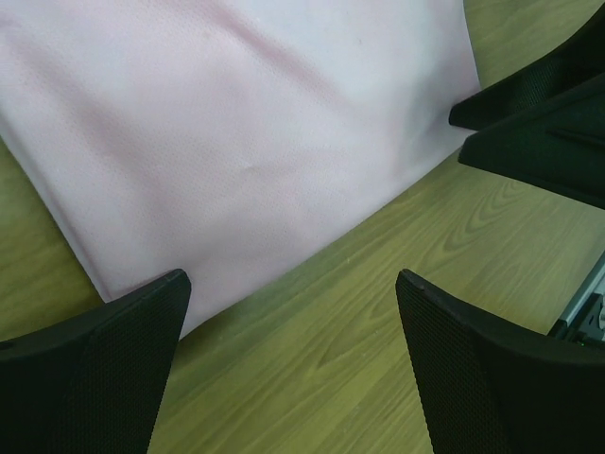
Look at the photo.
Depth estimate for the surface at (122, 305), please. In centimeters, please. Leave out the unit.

10.5

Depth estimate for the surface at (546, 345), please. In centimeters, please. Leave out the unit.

7.4

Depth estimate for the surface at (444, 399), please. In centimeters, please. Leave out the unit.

9.9

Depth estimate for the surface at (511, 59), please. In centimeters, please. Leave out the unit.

29.6

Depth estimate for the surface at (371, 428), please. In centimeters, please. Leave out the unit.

23.8

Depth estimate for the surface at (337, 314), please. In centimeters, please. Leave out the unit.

20.9

